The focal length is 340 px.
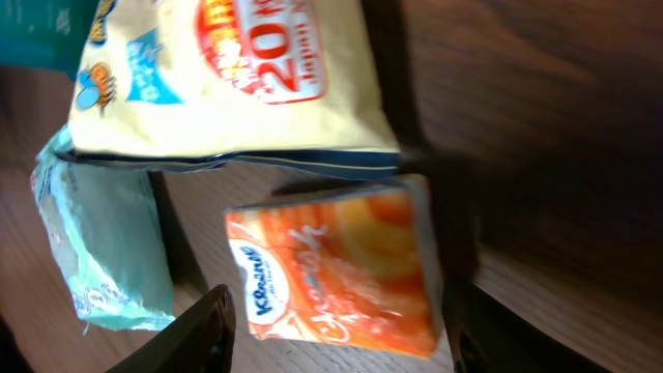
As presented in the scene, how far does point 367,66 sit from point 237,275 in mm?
116

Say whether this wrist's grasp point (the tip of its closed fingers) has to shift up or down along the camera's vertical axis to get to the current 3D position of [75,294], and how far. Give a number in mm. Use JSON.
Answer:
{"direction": "down", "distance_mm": 23}

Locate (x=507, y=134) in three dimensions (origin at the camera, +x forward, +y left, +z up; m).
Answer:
(0.102, -0.055, 0.015)

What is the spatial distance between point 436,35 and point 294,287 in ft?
0.31

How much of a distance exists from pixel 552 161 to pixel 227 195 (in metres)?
0.13

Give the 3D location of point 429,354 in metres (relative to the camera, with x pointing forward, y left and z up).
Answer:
(0.098, -0.030, -0.050)

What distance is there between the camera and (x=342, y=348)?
0.462 ft

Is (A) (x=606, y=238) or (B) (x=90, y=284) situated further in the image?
(B) (x=90, y=284)

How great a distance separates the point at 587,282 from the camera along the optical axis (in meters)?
0.10

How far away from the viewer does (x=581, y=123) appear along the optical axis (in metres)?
0.09

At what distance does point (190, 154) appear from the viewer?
12.0cm

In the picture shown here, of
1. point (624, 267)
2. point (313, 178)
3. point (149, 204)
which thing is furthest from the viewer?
point (149, 204)

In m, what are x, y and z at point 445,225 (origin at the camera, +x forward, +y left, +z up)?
(0.115, -0.040, -0.014)

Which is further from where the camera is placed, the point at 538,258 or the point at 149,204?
the point at 149,204

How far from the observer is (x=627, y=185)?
90mm

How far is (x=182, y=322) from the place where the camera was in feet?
0.24

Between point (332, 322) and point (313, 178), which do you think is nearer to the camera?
point (332, 322)

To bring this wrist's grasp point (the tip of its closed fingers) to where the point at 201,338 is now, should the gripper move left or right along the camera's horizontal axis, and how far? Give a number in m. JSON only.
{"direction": "left", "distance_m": 0.029}

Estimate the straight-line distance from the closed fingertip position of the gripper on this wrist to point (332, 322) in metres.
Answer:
0.02

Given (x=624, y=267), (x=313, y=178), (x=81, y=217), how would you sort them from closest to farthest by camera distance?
(x=624, y=267), (x=313, y=178), (x=81, y=217)

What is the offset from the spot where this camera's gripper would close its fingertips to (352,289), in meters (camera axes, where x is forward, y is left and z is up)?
(0.007, -0.008, 0.003)

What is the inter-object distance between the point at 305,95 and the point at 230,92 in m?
0.02

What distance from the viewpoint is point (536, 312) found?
0.10 meters

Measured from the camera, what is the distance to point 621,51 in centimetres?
8.7

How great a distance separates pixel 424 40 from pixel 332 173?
0.05 m

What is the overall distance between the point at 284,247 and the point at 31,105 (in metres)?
0.27

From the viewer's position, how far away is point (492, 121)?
0.10 metres
